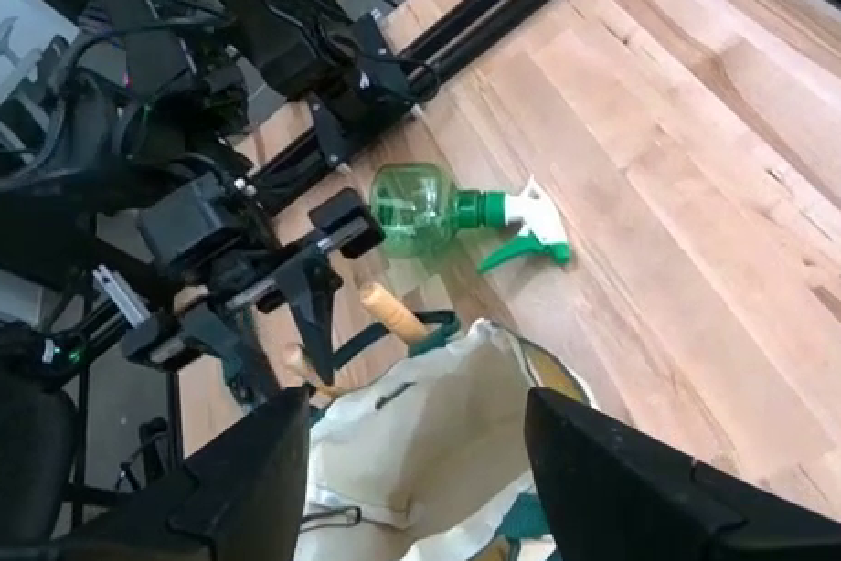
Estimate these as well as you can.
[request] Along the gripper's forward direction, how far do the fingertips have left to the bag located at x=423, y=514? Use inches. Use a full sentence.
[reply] The gripper's remaining advance to be level with the bag is 11.2 in.
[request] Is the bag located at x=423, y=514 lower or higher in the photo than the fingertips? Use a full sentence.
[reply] The bag located at x=423, y=514 is lower in the photo.
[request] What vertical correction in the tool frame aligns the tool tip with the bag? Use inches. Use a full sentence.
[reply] In the gripper frame, the vertical correction needed to align with the bag is 10.3 in down.
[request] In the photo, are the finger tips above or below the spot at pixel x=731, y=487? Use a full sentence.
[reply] The finger tips appear above the spot at pixel x=731, y=487 in the photo.
